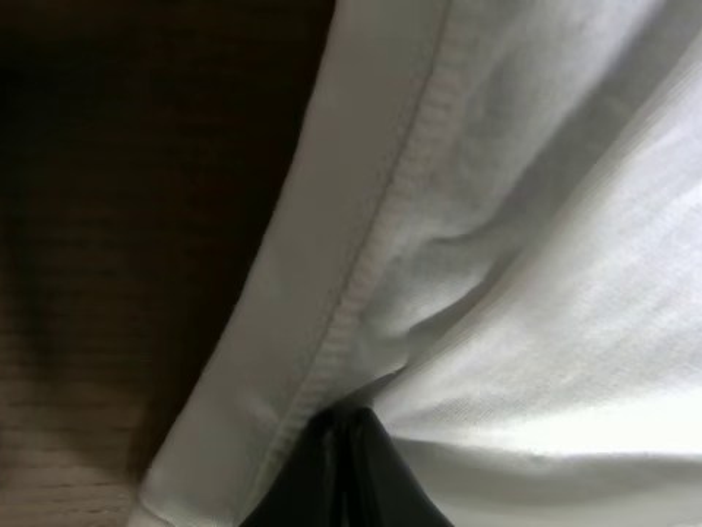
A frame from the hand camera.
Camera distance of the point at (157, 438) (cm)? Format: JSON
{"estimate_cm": 9}

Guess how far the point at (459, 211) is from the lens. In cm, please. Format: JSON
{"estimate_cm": 8}

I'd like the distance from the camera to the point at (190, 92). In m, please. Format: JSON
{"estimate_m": 0.07}

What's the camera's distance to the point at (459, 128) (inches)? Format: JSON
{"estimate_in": 3}

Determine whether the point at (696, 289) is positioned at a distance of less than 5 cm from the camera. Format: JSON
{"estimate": false}

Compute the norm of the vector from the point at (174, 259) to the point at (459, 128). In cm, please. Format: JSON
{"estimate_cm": 5}

